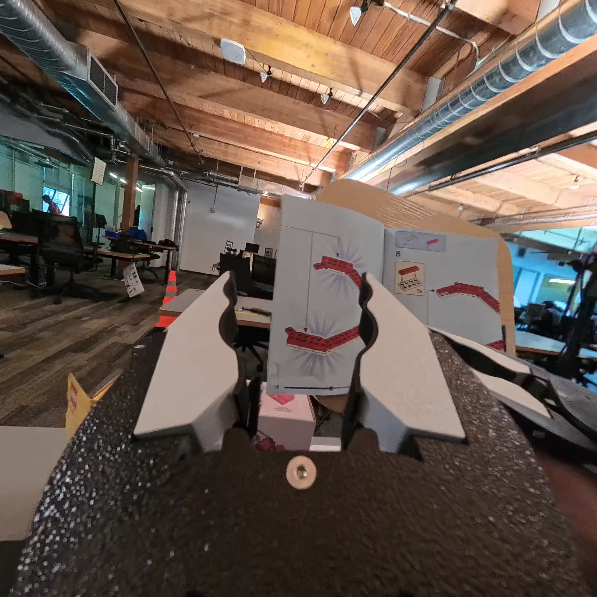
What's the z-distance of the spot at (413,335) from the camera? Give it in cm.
approximately 8.9 cm
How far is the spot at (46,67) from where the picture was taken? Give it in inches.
approximately 107.1 in
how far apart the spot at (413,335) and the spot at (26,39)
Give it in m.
approximately 4.204 m
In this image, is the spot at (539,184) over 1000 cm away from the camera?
nope
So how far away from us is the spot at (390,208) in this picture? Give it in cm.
approximately 28.0 cm
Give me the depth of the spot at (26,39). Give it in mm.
approximately 2344 mm
